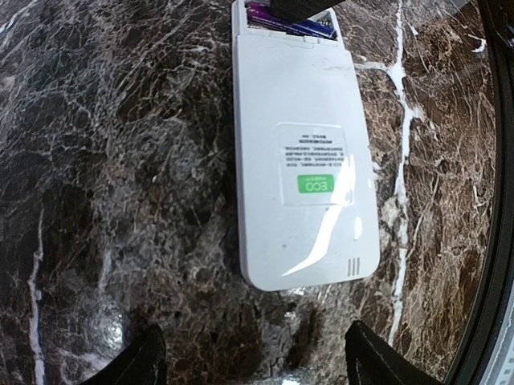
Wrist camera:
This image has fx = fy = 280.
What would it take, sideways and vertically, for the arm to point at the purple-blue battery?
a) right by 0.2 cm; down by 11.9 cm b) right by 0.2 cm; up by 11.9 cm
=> b
